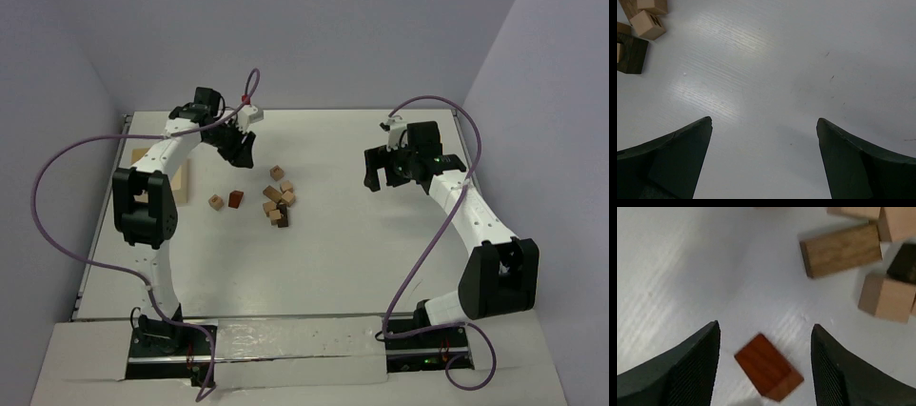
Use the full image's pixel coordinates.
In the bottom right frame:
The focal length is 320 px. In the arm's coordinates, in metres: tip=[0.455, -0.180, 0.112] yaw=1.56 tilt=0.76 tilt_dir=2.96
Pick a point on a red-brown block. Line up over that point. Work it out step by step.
Red-brown block: pixel (768, 366)
Spot straight below the gripper: (749, 295)
Error right in the picture ≈ 0.013 m
Error up in the picture ≈ -0.052 m
Picture right, in the arm's axes = (cos(yaw), sin(yaw)) = (cos(1.56), sin(1.56)) = (0.011, 1.000)
Picture up, in the arm's axes = (-sin(yaw), cos(yaw)) = (-1.000, 0.011)
Move = error right × picture right + error up × picture up = 0.013 × (0.011, 1.000) + (-0.052) × (-1.000, 0.011) = (0.052, 0.012) m
Target = tip + move = (0.455, -0.180) + (0.052, 0.012) = (0.507, -0.168) m
Distance to move = √(0.052² + 0.012²) = 0.053 m
Already lined up (within 0.02 m)? 0.053 ≥ 0.02, so no
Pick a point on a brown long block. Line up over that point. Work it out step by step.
Brown long block: pixel (841, 250)
Spot straight below the gripper: (749, 295)
Error right in the picture ≈ 0.069 m
Error up in the picture ≈ 0.036 m
Picture right, in the arm's axes = (cos(yaw), sin(yaw)) = (cos(1.56), sin(1.56)) = (0.011, 1.000)
Picture up, in the arm's axes = (-sin(yaw), cos(yaw)) = (-1.000, 0.011)
Move = error right × picture right + error up × picture up = 0.069 × (0.011, 1.000) + 0.036 × (-1.000, 0.011) = (-0.035, 0.069) m
Target = tip + move = (0.455, -0.180) + (-0.035, 0.069) = (0.420, -0.111) m
Distance to move = √((-0.035)² + 0.069²) = 0.077 m
Already lined up (within 0.02 m)? 0.077 ≥ 0.02, so no
